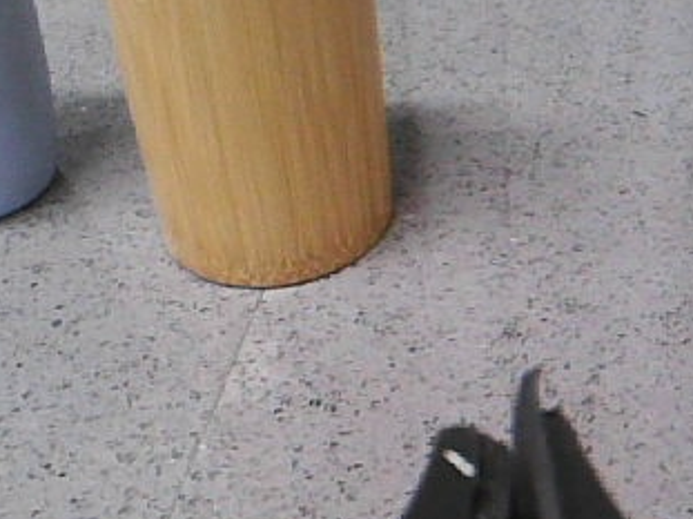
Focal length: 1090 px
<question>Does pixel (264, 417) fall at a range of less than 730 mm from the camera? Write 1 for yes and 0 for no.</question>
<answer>1</answer>
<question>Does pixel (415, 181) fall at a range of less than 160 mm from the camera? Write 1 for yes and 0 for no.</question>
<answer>0</answer>
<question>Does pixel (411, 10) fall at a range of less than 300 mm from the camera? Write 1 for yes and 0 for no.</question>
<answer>0</answer>
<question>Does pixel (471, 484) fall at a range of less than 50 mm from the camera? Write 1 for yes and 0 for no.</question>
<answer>0</answer>
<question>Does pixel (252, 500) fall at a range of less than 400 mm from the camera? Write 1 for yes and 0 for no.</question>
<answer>1</answer>
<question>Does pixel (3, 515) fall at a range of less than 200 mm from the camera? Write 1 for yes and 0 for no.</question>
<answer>0</answer>
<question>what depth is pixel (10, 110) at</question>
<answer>about 390 mm</answer>
